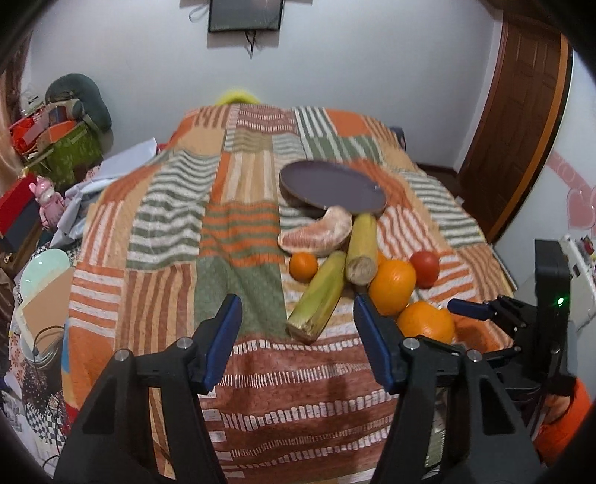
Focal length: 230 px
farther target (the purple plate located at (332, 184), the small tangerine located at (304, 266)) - The purple plate.
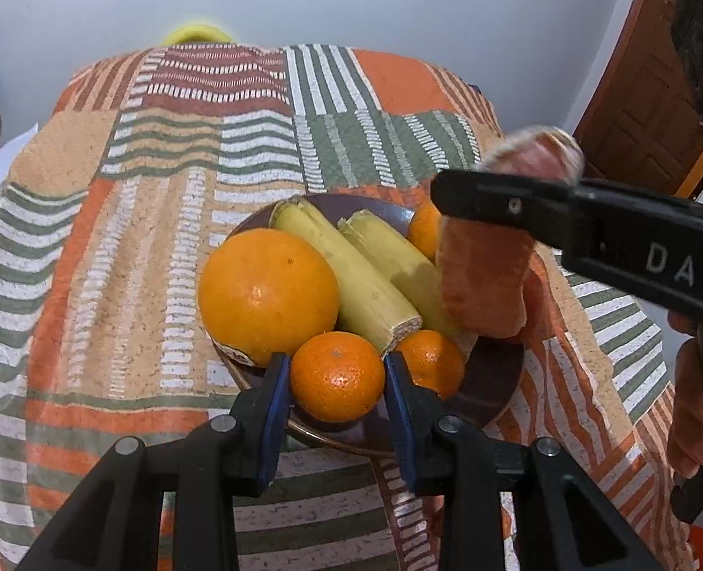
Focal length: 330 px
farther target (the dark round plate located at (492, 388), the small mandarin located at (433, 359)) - The dark round plate.
